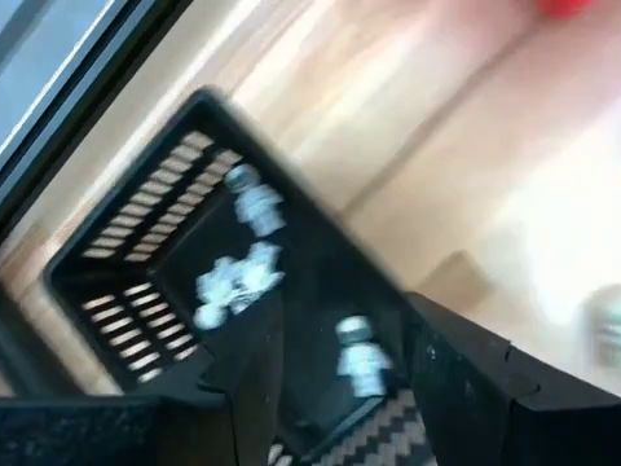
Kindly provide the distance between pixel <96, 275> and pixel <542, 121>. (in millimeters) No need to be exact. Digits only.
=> 211
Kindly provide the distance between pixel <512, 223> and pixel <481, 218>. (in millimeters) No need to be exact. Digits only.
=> 13
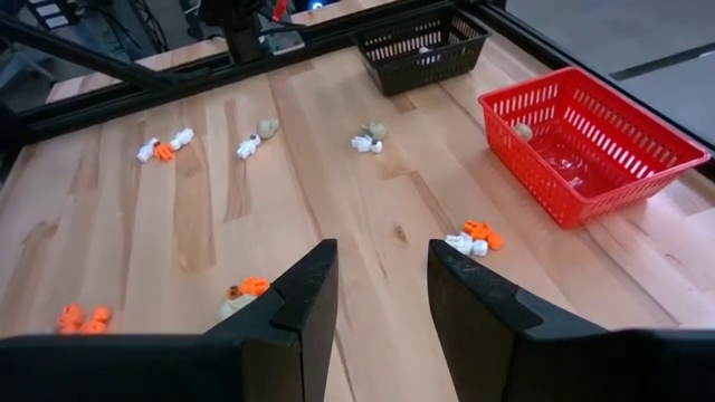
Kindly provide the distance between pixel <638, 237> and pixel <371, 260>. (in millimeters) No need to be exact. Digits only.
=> 223
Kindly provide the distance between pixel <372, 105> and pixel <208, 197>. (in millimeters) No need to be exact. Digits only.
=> 231
